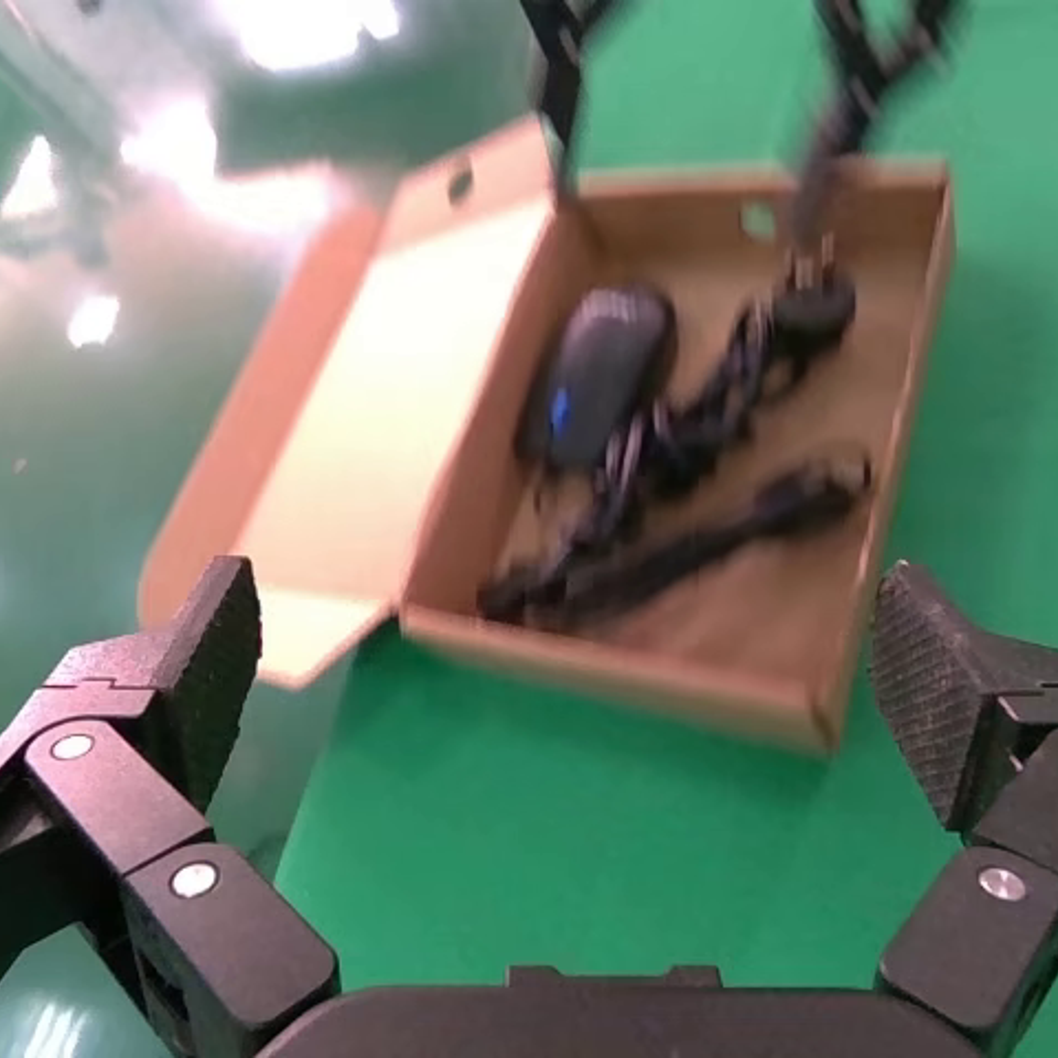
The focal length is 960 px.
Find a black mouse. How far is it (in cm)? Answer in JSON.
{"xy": [602, 371], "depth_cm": 45.2}
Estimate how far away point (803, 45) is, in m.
0.532
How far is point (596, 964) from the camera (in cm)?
37.2
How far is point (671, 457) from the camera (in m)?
0.431
